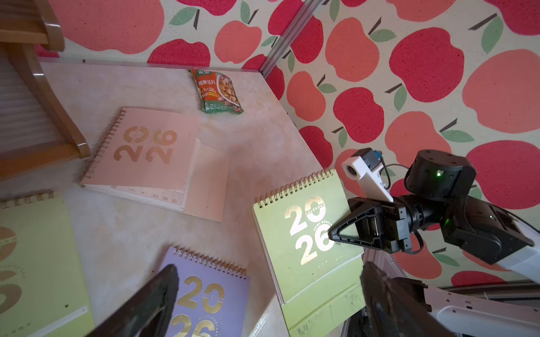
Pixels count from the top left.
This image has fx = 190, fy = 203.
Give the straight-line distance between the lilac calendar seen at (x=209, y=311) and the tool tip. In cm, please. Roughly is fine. 26 cm.
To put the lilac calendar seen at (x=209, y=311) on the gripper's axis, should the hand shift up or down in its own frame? Down.
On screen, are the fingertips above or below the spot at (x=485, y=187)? Below.
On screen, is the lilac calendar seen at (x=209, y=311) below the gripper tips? Yes.
